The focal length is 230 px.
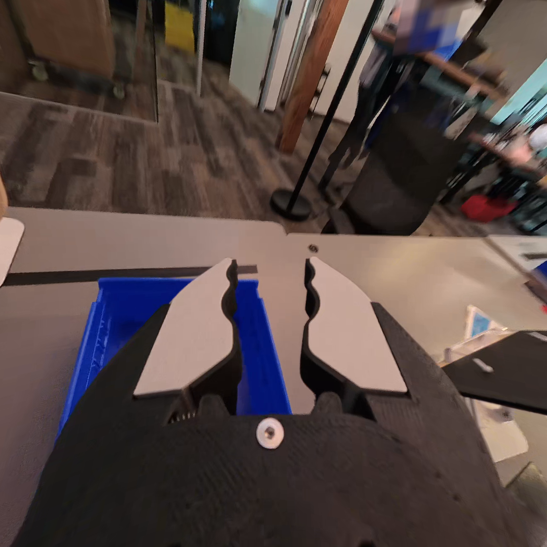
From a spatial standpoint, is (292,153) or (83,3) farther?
(292,153)

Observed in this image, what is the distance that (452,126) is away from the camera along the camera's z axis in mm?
3227

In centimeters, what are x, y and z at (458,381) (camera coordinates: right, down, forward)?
(27.5, 16.0, 34.1)

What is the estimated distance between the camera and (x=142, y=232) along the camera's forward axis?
481 mm

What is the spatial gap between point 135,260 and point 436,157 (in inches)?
49.52

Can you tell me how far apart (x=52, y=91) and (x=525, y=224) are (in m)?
6.88

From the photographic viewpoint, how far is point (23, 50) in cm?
195.8

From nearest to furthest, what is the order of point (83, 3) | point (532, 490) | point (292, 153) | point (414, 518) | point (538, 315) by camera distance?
point (414, 518)
point (532, 490)
point (538, 315)
point (83, 3)
point (292, 153)

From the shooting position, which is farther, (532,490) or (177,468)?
(532,490)

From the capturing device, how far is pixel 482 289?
34.37 inches

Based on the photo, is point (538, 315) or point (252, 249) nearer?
point (252, 249)

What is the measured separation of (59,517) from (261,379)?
301 millimetres

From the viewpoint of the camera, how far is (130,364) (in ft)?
0.23

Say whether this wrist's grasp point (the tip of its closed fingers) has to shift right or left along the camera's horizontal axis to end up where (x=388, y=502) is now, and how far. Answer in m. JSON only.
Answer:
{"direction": "right", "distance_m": 0.022}

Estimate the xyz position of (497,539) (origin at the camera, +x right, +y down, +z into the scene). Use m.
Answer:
(0.038, 0.046, 0.040)

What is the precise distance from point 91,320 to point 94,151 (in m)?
2.06

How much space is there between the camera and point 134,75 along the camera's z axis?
256.7 cm

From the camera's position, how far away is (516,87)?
4462mm

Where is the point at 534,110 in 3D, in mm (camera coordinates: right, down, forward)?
(5183, -3232, 4556)

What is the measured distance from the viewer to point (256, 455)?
0.05 meters

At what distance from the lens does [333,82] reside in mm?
4119

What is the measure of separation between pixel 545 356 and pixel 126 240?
775 millimetres

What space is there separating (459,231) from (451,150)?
8.738 ft

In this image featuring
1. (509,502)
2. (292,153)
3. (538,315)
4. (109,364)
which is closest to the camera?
(109,364)

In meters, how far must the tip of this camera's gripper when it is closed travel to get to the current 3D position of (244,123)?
3.52

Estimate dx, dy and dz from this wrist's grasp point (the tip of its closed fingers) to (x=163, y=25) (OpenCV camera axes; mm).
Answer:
(-2013, -4524, 4042)

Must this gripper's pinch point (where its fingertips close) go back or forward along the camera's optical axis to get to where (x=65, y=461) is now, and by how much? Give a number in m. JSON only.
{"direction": "back", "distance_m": 0.096}
